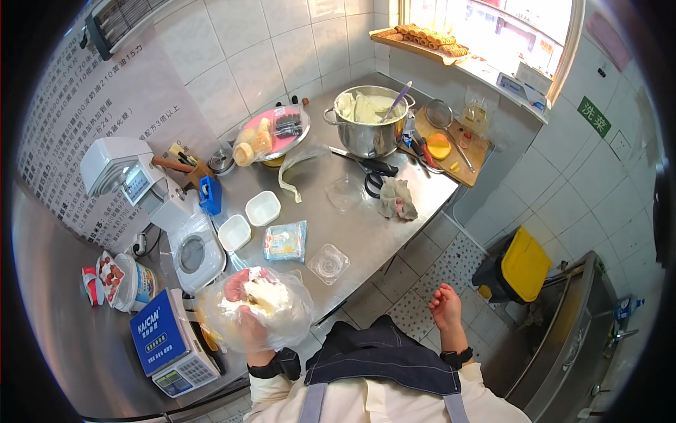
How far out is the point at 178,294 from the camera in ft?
1.74

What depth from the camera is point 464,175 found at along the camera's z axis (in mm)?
697

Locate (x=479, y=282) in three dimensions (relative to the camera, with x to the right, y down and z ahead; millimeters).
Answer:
(929, 462, 1191)

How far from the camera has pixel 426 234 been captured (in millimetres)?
1388

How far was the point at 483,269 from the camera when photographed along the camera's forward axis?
121.2cm

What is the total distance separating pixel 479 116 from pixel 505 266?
0.73 metres

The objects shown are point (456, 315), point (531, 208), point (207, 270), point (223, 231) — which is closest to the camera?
point (456, 315)

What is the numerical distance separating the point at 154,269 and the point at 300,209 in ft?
2.47

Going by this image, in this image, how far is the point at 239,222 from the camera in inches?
26.42

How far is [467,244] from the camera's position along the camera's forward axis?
1352 millimetres

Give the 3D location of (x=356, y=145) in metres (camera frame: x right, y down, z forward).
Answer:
(0.049, -0.227, 0.703)

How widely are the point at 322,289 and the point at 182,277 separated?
1.609 ft

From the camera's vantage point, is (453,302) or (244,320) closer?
(244,320)

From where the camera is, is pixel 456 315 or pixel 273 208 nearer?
pixel 456 315

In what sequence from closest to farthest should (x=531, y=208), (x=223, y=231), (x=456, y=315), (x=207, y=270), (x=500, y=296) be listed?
(x=456, y=315) → (x=207, y=270) → (x=223, y=231) → (x=531, y=208) → (x=500, y=296)

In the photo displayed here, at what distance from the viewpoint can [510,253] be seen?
0.86m

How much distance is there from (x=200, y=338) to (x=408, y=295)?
1149 millimetres

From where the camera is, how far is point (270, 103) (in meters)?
0.85

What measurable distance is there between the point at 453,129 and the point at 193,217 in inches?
43.23

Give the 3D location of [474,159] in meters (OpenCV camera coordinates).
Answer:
(0.522, -0.213, 0.722)

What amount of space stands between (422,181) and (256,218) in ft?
1.97

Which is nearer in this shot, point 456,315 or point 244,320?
point 244,320

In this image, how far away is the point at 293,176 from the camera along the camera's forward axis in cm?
79.4
